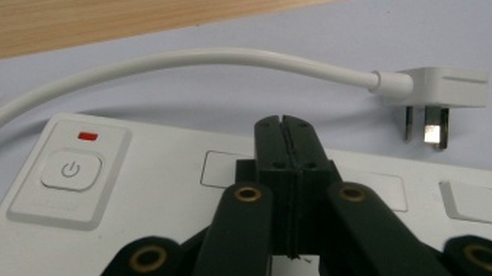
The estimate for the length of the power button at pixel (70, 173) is 1.8 cm.
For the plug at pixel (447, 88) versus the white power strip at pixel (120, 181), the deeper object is the plug.
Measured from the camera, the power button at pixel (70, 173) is 10.7 cm away.
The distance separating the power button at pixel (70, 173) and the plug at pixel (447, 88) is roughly 15.2 cm.
